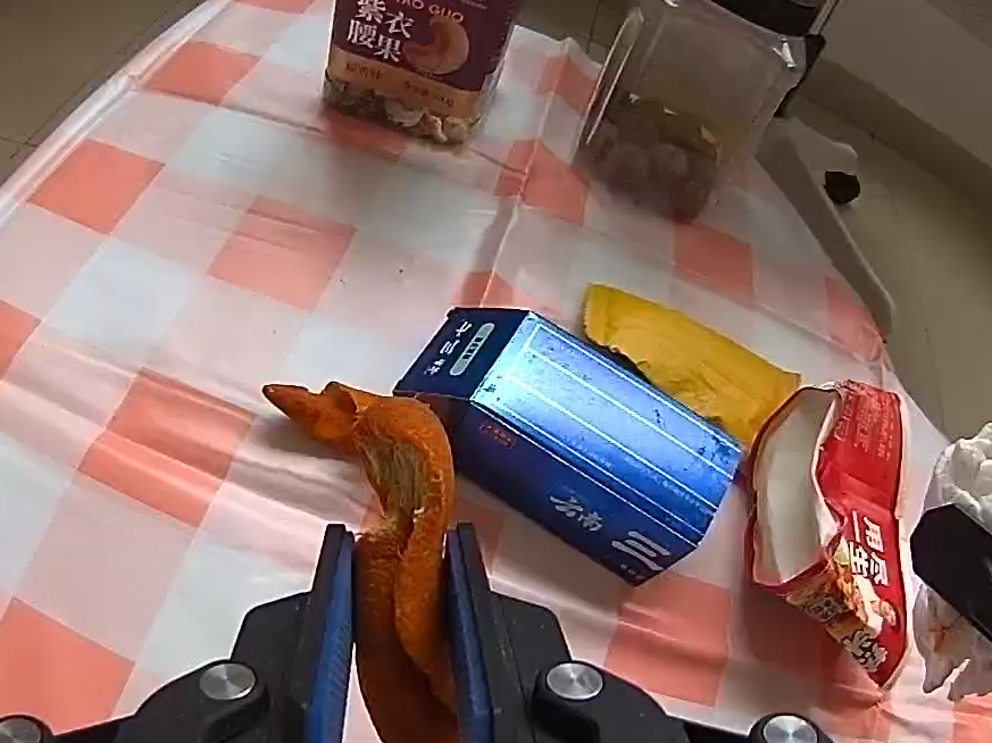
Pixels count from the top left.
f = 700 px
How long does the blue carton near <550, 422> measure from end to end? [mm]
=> I'd put the blue carton near <550, 422> at 136 millimeters.
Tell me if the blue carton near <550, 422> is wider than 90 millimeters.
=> no
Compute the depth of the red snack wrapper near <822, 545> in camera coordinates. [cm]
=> 22.8 centimeters from the camera.
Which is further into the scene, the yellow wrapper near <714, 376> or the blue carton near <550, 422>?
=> the yellow wrapper
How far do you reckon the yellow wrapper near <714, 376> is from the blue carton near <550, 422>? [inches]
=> Somewhere around 4.2 inches.
